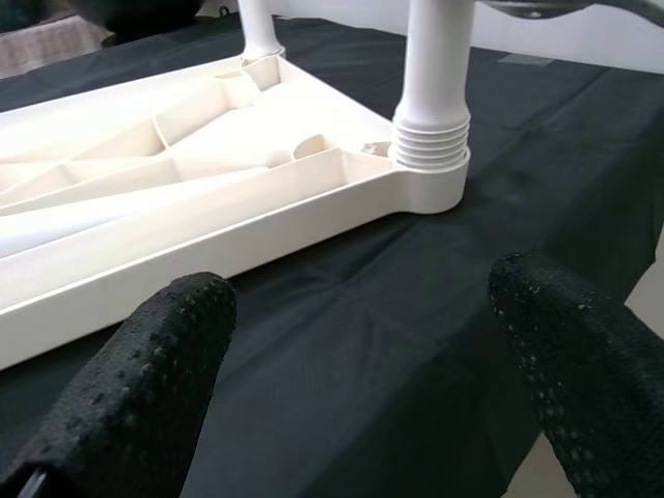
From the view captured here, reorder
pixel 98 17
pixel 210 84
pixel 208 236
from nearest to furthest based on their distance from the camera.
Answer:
pixel 208 236
pixel 210 84
pixel 98 17

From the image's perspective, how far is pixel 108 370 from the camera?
0.06 meters

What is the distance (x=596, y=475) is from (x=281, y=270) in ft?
0.68

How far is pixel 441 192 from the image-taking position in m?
0.29

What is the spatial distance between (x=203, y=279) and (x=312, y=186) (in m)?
0.21

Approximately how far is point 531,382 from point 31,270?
245 mm

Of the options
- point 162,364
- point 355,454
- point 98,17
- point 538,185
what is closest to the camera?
point 162,364

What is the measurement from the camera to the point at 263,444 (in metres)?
0.18

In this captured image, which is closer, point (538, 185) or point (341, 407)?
point (341, 407)

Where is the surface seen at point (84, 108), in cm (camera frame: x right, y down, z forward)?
(-24.0, -13.4, 40.7)

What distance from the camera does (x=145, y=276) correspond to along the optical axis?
222 mm

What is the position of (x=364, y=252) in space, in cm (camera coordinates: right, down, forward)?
(1.9, 0.3, 26.4)

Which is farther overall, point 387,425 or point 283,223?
point 283,223

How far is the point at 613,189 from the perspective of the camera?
29.3cm

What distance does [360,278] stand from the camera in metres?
0.25

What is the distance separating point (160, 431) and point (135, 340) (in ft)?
0.05

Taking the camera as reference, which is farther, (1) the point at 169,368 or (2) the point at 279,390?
(2) the point at 279,390

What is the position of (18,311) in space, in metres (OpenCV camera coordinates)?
(-0.150, 0.031, 0.201)

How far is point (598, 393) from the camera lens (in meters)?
0.07

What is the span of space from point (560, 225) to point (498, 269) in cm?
20.2

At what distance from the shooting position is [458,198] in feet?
0.96

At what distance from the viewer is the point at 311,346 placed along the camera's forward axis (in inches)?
8.40
